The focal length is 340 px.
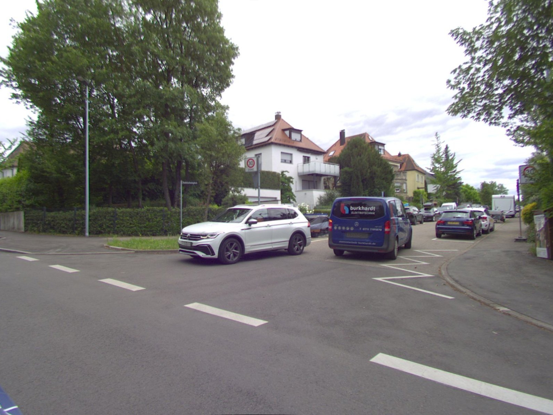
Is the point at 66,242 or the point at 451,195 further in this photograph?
the point at 451,195

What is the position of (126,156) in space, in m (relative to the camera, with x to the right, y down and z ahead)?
(-8.99, -2.96, 20.15)

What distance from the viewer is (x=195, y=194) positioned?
29917 millimetres

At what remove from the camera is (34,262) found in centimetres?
967

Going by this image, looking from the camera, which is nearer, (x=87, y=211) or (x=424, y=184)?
(x=87, y=211)

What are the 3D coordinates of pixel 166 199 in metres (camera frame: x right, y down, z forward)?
(-7.68, -0.54, 23.73)

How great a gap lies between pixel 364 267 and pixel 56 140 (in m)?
19.0

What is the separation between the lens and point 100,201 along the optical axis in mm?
24992

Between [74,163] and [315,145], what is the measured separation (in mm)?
30649

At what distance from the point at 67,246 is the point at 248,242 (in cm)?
864

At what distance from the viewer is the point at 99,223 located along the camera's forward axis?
17.9 meters

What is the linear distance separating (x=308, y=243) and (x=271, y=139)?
29.4 metres

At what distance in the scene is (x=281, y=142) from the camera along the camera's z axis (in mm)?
39794

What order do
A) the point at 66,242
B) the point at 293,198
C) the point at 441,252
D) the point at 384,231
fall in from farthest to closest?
1. the point at 293,198
2. the point at 66,242
3. the point at 441,252
4. the point at 384,231

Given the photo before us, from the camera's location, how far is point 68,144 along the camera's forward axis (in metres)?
19.2

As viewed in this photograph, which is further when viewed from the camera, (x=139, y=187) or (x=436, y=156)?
(x=436, y=156)

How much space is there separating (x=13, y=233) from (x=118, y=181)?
7.37 meters

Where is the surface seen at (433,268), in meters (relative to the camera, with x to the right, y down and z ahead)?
(3.97, 1.52, 9.01)

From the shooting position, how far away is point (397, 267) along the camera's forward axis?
9.12 m

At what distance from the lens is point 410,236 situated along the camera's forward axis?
12.5 meters

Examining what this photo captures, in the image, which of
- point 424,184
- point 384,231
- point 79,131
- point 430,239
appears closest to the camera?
point 384,231

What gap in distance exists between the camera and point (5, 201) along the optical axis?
22507 mm

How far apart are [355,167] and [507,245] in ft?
103
